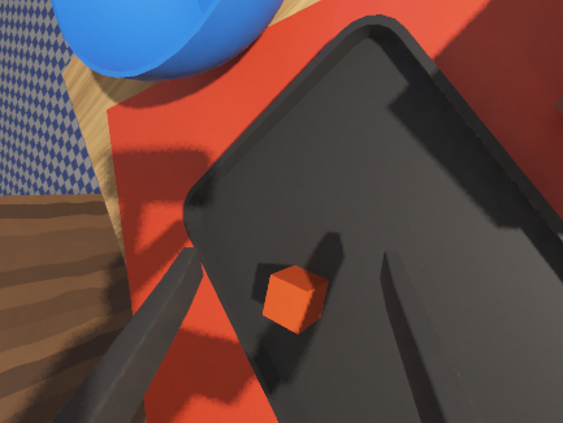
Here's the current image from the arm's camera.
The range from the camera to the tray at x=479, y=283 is 143 millimetres.
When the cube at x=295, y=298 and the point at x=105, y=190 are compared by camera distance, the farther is the point at x=105, y=190.
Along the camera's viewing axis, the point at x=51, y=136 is 2012 millimetres out.
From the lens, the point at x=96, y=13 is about 223 millimetres away.
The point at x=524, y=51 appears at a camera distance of 129 millimetres.
